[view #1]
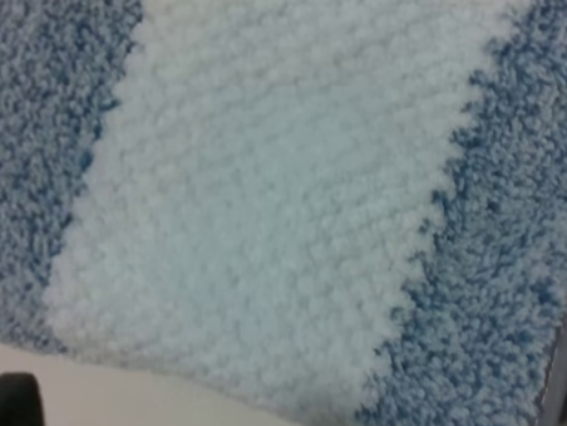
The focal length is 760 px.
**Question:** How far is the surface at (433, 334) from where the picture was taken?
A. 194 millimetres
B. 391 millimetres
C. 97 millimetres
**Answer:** A.

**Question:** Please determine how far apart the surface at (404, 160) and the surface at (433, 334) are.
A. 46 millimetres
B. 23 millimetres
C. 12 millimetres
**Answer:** A.

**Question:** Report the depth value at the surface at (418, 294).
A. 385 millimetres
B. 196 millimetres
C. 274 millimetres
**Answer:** B.

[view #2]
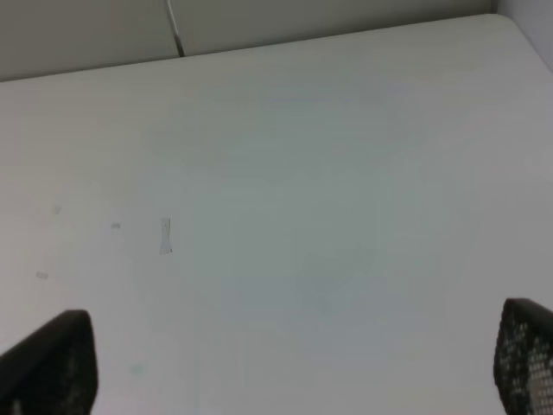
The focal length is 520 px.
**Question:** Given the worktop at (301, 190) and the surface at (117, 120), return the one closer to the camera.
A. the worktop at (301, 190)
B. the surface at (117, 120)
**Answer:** A.

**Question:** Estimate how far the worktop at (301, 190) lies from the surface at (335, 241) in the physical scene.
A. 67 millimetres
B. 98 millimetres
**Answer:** A.

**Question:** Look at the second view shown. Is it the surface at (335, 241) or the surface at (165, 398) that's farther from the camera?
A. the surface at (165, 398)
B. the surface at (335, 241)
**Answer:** B.

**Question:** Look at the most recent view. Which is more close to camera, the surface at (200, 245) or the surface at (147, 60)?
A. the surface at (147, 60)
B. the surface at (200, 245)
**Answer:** B.

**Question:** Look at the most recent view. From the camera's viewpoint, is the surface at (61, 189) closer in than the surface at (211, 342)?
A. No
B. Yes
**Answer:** A.

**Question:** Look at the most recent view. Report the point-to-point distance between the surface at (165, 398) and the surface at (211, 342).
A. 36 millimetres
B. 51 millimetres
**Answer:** B.

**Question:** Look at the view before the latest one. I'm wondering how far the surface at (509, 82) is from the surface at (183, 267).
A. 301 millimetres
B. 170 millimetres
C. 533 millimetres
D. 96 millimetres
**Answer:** D.

